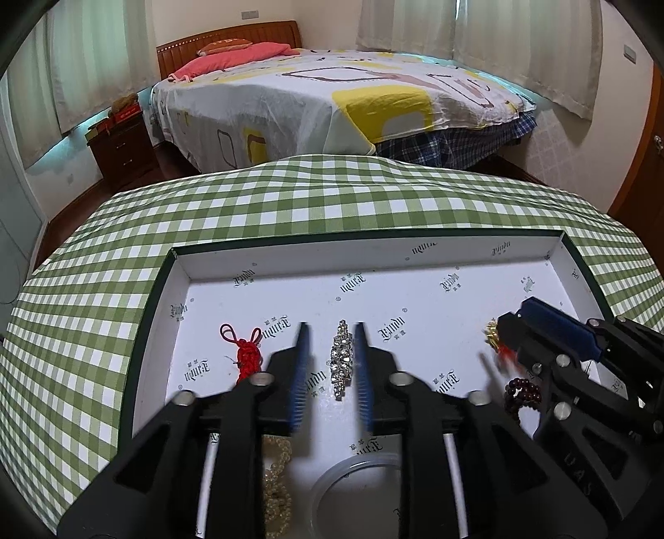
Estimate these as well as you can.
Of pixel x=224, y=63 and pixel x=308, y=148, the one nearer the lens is pixel x=308, y=148.
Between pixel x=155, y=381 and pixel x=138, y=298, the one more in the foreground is pixel x=155, y=381.
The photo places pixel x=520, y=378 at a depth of 12.0 centimetres.
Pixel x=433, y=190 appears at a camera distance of 22.3 centimetres.
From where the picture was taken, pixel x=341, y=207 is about 21.9 centimetres away.
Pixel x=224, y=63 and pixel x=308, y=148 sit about 161.0 centimetres from each other.
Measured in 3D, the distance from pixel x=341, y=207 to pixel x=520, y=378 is 19.5 centimetres.
